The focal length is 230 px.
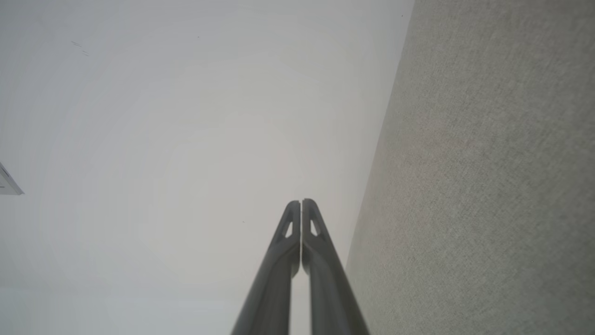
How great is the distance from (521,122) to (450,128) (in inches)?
2.58

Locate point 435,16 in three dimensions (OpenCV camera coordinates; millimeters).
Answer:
(148, -163, 237)

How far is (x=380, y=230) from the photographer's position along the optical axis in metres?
0.36

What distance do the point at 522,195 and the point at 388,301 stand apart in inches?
10.03

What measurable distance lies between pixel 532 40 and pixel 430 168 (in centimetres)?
12.6

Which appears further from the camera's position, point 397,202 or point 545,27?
point 397,202

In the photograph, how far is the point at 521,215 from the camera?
0.14 meters

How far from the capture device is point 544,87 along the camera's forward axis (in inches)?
4.79

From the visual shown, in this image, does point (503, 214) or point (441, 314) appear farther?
point (441, 314)

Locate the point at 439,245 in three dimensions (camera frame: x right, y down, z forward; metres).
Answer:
(0.131, 0.072, 0.209)

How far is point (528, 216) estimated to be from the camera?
0.13m

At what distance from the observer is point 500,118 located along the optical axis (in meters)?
0.15

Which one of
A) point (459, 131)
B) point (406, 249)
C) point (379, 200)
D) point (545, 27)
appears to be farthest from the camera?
point (379, 200)

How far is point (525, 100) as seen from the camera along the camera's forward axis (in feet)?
0.44

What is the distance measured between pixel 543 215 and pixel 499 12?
0.14m

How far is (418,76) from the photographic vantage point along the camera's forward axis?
0.881 feet

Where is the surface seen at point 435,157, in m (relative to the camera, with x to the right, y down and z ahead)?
(0.135, -0.011, 0.221)

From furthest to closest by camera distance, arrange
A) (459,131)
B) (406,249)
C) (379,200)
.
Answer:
(379,200) > (406,249) > (459,131)

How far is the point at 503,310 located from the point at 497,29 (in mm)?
193

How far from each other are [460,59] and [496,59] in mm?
41

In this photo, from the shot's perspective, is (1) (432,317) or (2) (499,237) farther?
(1) (432,317)

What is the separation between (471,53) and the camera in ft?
0.59

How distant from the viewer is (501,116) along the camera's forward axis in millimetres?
149
